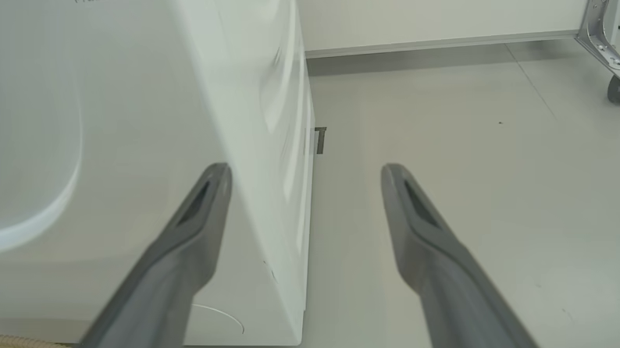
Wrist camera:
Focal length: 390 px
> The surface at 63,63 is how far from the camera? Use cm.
About 20 centimetres.
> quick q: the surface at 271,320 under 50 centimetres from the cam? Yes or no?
Yes.
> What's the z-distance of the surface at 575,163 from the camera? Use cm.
About 61 centimetres.
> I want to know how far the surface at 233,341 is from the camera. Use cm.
About 42 centimetres.
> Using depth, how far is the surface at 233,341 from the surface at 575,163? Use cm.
About 56 centimetres.
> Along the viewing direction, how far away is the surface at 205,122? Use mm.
About 211 millimetres.
